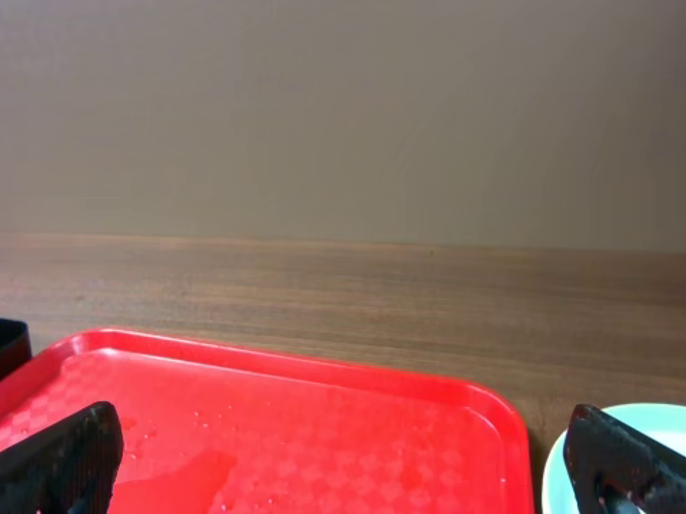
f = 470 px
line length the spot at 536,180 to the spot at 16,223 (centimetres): 77.2
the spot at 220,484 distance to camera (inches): 11.7
